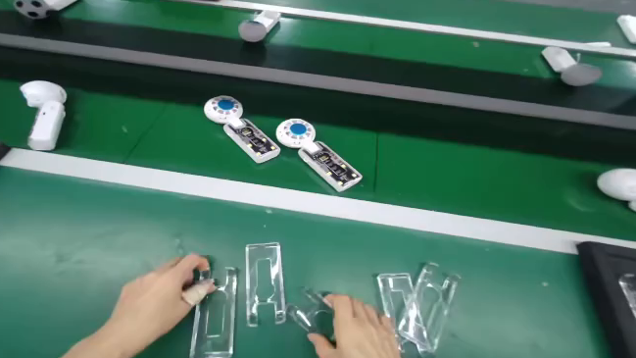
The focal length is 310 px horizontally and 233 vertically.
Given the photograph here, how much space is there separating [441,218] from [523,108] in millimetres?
338

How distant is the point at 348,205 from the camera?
0.488 metres

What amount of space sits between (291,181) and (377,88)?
0.294 meters

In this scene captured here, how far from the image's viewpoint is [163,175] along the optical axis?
48.5 cm

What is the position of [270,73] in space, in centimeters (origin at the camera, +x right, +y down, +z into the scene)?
(-9.4, -27.1, 55.5)

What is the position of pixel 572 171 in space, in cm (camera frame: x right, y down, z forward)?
(43.7, -2.2, 56.6)

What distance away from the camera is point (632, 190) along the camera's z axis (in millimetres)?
523

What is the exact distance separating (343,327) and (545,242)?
1.102ft

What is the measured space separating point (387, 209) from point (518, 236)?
0.191m

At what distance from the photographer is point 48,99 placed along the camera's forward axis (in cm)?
46.3

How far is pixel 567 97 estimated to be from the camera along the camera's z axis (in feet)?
2.712

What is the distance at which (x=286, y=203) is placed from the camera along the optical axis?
0.478 metres

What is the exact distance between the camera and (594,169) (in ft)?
1.893

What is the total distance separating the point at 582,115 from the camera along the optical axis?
0.583 m

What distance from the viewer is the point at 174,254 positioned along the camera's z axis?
426 millimetres

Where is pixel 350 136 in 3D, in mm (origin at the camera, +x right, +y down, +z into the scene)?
(59, -104, 560)
